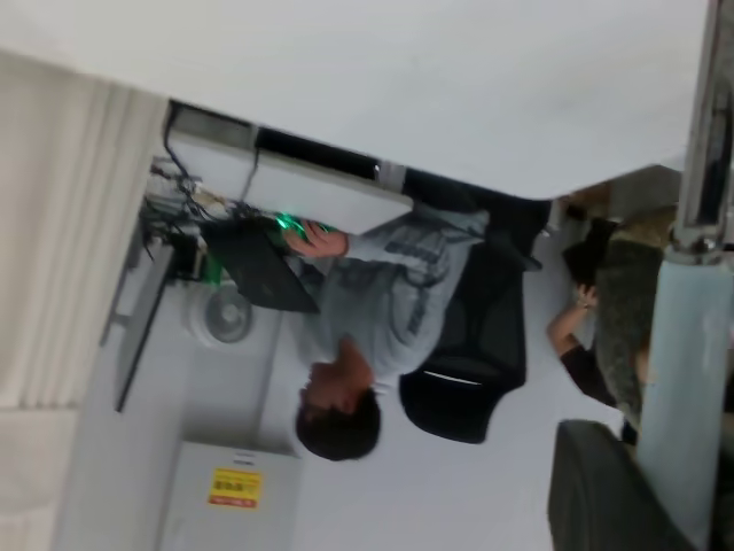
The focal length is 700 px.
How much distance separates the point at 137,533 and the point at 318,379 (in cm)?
144.6

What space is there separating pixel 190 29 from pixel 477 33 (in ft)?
0.694

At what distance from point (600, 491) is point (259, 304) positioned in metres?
1.794

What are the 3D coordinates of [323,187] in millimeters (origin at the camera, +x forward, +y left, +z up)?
(1200, 65, 162)

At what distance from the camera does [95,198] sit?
704 mm

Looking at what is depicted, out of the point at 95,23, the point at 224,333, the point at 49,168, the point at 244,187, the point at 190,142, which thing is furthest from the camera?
the point at 224,333

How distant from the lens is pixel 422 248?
1679 millimetres

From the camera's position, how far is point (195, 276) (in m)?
2.155

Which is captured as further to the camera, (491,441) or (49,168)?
(491,441)

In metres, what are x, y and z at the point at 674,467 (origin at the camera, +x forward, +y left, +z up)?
(0.106, -0.047, -0.028)

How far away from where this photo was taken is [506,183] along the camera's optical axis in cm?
71.9

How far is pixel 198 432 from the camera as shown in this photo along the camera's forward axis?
114.25 inches

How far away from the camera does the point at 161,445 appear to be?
9.405ft

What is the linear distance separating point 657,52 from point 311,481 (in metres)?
2.671

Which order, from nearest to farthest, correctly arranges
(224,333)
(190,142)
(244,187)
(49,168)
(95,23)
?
(95,23) < (49,168) < (190,142) < (244,187) < (224,333)

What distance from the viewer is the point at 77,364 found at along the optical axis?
2.410 feet

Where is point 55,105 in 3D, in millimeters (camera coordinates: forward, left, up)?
(663, 288, 166)

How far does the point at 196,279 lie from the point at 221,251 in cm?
34.0

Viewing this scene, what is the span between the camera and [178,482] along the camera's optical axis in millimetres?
2838

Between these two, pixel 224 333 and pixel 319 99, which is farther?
pixel 224 333

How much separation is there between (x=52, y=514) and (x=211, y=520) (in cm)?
223.8

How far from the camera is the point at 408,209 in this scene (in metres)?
1.230

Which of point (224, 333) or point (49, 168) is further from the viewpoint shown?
point (224, 333)
